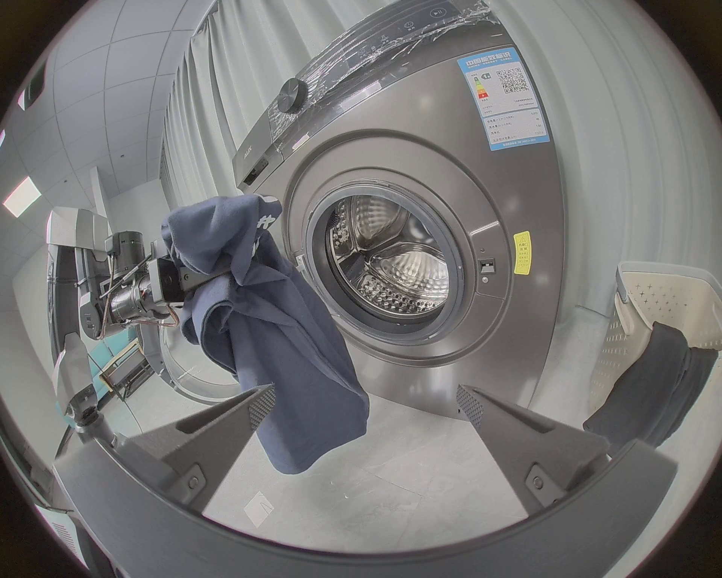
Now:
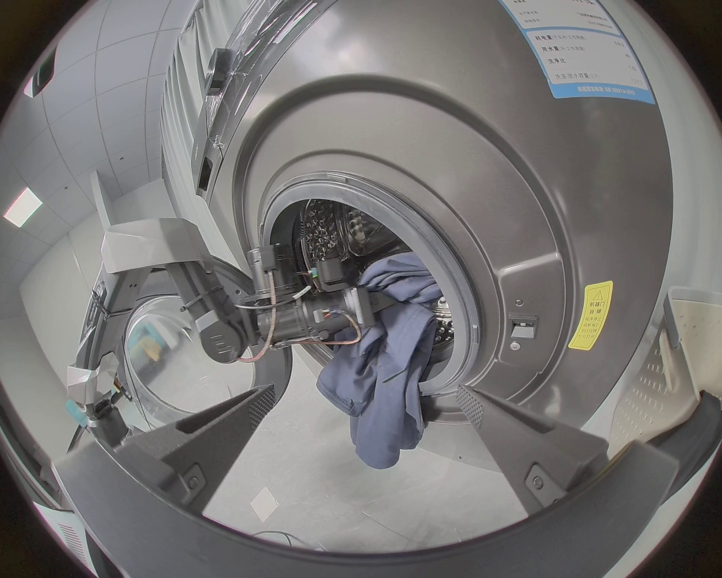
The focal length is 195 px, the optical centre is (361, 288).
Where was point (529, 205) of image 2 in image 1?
[480, 197]
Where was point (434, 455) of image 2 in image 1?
[436, 417]
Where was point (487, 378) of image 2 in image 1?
[472, 310]
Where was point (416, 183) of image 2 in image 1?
[425, 188]
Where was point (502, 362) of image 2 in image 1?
[480, 295]
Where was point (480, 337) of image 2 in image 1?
[463, 275]
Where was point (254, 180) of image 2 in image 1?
[307, 179]
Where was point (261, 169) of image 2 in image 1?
[316, 171]
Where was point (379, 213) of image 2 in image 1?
[404, 203]
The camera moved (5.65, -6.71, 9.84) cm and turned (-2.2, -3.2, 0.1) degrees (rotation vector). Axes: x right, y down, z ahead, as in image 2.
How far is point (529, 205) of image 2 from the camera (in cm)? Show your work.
Match in image 1: (480, 197)
Lens distortion: too large to triangulate
Depth by eye ~ 7.7 cm
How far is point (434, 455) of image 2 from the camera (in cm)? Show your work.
Match in image 1: (436, 417)
Lens distortion: too large to triangulate
Depth by eye ~ 38.1 cm
